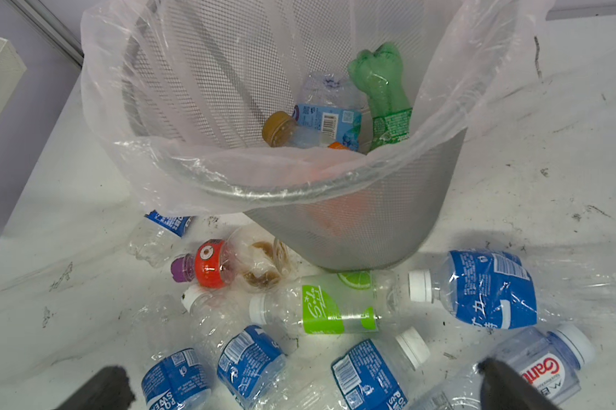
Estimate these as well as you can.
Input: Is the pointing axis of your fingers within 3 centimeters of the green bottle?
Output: no
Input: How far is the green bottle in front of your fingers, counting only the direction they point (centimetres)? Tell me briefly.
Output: About 31.1 centimeters.
